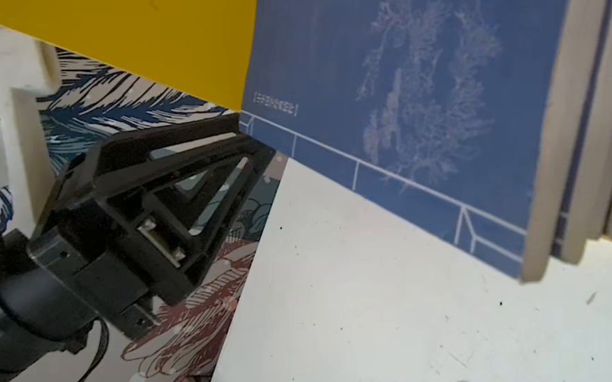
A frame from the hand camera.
Report the point-to-point distance between point (179, 15) and point (101, 353). Answer in mm. Just the number.

494

Report the point-to-point distance between point (534, 343) and point (202, 272). Answer in mm. Just the number.

193

Report the point-to-point distance between point (539, 355) and point (165, 109). Answer in mm. Just the number.

506

Is point (179, 15) at a shallower depth than point (165, 109)?

yes

Give me the range from the camera to point (101, 353). Answer in mm. Just the number.

629

